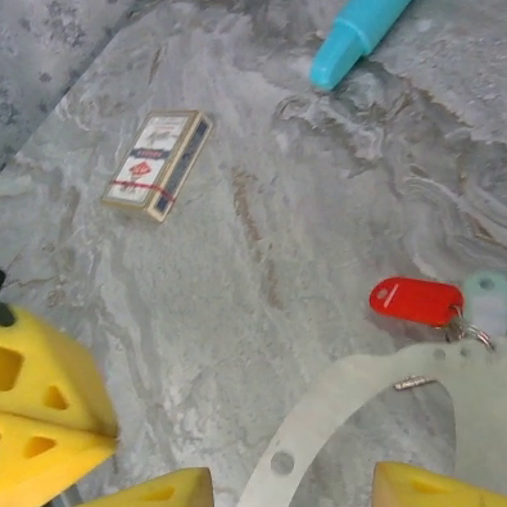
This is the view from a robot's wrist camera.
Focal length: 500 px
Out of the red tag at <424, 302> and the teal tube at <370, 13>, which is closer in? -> The red tag is nearer the lens.
